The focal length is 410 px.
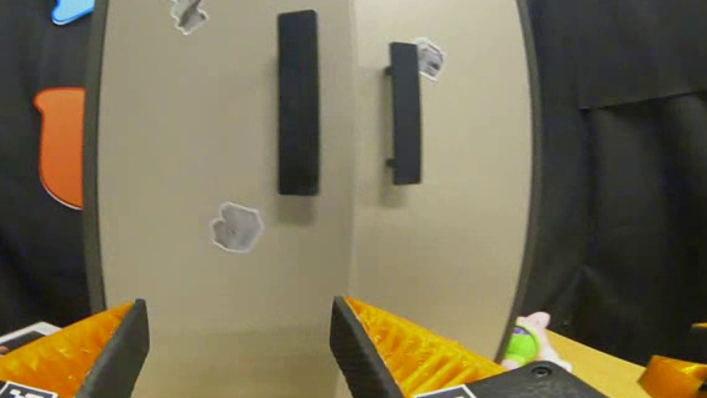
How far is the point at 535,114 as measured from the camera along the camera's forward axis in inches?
17.23

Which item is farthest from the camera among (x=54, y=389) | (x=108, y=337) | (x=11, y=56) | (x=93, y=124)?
(x=11, y=56)

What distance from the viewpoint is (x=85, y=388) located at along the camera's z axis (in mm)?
79

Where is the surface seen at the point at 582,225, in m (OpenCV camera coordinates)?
(0.781, 0.136, 1.191)

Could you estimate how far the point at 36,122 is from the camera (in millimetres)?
672

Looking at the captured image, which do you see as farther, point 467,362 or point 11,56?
point 11,56

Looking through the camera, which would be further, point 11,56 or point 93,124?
point 11,56

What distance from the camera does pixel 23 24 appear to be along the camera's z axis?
62.5 centimetres

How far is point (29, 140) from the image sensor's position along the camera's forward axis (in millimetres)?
670

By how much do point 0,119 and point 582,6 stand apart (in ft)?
5.596

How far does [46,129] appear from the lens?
68.1cm

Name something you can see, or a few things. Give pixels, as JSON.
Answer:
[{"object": "light grey shoe cabinet", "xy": [234, 301]}]

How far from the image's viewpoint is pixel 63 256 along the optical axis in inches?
28.68

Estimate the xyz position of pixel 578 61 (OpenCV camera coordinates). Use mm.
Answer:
(766, -443, 1084)

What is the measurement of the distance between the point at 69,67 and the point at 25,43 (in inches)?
6.28

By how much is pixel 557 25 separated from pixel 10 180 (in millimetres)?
1654

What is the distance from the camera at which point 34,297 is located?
0.721 metres

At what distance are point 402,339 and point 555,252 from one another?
1236mm
